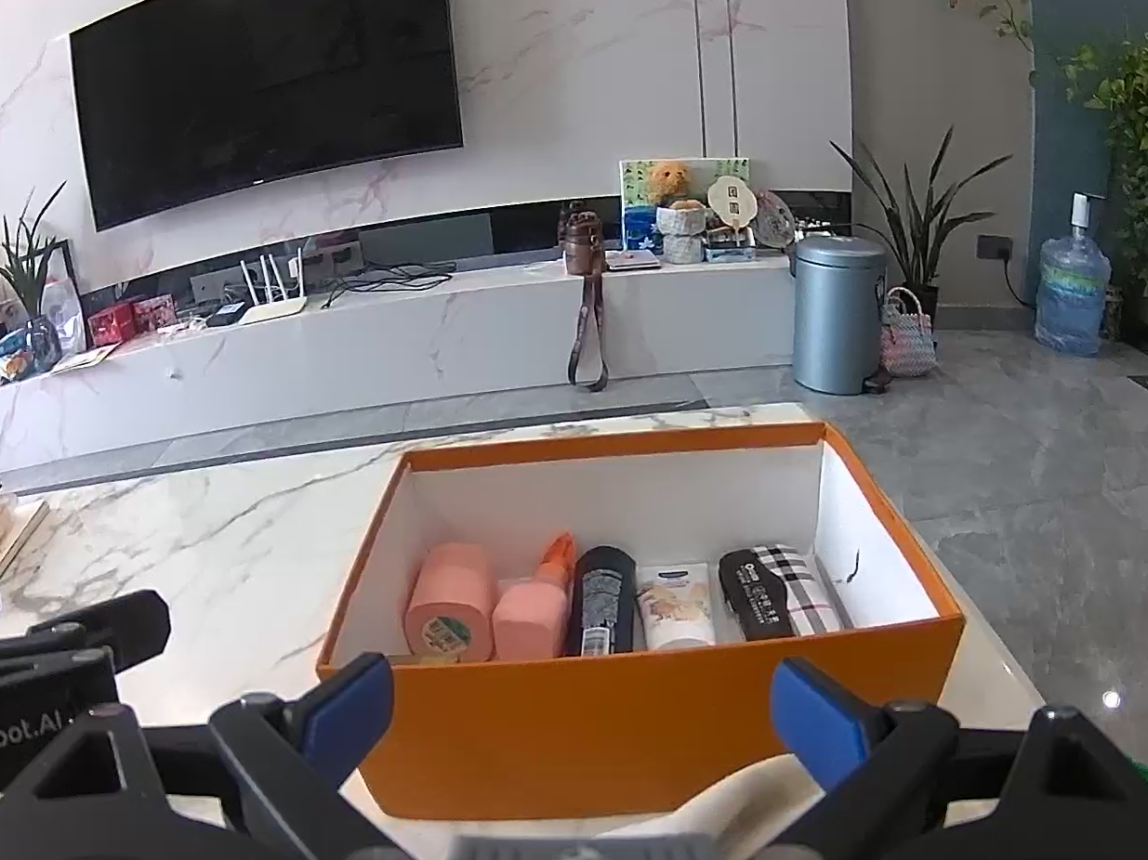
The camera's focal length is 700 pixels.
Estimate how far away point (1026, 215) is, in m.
2.073
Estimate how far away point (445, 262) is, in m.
2.092
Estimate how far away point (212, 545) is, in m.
0.610
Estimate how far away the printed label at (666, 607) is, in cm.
47.7
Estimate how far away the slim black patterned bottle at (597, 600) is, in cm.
47.0
